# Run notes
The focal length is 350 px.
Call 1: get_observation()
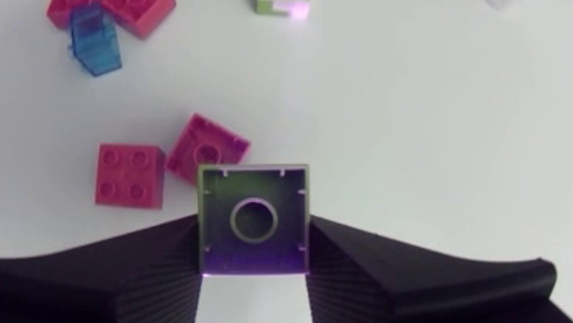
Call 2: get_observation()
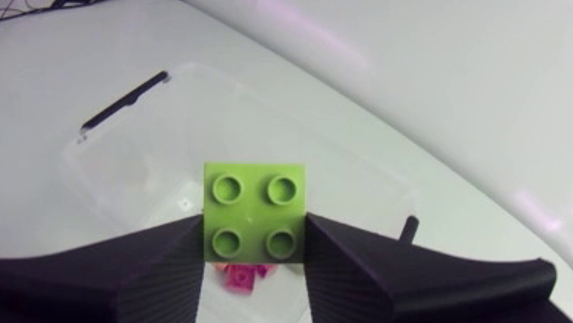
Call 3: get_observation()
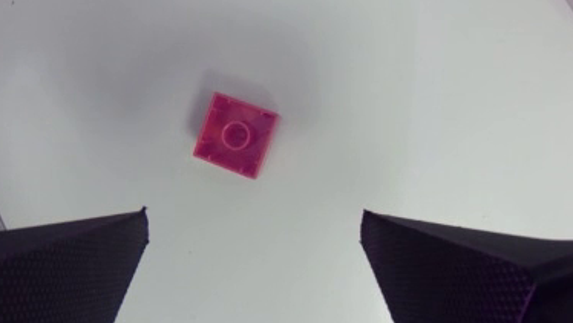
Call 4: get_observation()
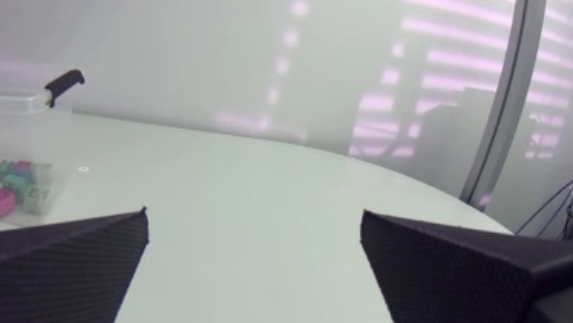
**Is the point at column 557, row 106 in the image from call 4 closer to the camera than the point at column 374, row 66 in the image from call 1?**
No

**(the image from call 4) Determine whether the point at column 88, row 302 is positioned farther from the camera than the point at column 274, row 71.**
No

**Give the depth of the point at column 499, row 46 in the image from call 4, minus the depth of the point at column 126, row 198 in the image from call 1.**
64.4 cm

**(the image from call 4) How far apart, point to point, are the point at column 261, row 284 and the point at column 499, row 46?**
87.5 cm

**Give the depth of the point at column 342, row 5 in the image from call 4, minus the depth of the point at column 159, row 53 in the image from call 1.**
52.9 cm

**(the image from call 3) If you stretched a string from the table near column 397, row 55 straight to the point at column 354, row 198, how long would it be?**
7.7 cm

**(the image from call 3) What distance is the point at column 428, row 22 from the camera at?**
16.7 cm

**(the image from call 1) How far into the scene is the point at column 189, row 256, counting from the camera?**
8.4 cm

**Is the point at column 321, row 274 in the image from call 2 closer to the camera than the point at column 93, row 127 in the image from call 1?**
Yes

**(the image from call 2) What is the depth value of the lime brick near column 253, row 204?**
10.2 cm

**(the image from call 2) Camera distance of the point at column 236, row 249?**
10.1 cm

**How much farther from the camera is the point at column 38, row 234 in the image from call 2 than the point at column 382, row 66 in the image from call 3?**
18.9 cm

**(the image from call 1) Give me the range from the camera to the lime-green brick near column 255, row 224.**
9.6 cm

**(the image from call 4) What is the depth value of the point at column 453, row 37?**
77.7 cm

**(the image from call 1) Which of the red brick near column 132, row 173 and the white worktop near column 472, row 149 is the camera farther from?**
The white worktop

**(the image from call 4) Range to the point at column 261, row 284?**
38.2 cm

